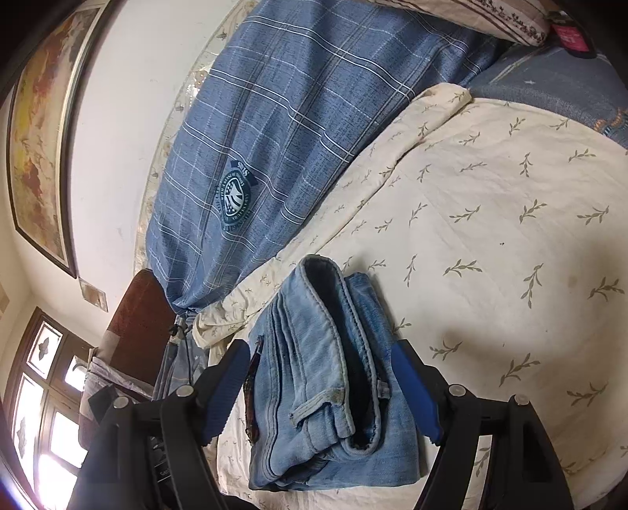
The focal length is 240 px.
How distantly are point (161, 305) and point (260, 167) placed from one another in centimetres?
101.1

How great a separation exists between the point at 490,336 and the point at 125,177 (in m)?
1.269

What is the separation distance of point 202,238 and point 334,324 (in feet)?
1.888

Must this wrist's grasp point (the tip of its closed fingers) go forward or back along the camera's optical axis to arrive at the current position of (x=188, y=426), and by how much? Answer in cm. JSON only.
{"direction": "back", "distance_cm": 7.4}

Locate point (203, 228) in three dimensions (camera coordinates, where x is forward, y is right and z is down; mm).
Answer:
(614, -323, -134)

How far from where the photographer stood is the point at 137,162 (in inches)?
28.50

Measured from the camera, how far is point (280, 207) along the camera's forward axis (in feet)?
1.597

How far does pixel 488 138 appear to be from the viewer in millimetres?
162

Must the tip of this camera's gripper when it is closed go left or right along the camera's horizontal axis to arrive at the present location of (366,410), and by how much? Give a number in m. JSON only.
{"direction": "right", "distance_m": 0.033}

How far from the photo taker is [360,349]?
0.180 metres

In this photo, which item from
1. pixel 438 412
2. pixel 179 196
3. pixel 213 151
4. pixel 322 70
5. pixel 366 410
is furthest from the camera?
pixel 179 196

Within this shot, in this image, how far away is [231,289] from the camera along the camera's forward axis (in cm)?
66.9

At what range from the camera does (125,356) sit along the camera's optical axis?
792 mm

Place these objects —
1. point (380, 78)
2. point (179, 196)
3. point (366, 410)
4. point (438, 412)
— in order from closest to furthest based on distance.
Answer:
point (438, 412), point (366, 410), point (380, 78), point (179, 196)

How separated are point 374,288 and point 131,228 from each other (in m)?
1.272

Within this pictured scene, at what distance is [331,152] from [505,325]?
0.373m

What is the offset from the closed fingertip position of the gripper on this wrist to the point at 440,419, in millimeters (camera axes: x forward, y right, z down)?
(-67, 40, 11)

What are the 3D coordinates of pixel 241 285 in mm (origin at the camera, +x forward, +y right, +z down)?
(644, -213, 23)

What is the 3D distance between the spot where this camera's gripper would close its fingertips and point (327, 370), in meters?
0.059

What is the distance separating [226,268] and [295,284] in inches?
17.40

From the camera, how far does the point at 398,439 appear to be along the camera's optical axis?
0.128 metres

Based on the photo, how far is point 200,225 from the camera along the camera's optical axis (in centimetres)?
61.0

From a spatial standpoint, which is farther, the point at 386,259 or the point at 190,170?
the point at 190,170

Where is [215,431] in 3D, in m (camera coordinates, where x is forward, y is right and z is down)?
(0.068, -0.037, 0.056)

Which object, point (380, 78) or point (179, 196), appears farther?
point (179, 196)

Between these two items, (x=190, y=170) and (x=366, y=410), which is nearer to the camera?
(x=366, y=410)

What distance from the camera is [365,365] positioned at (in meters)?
0.169
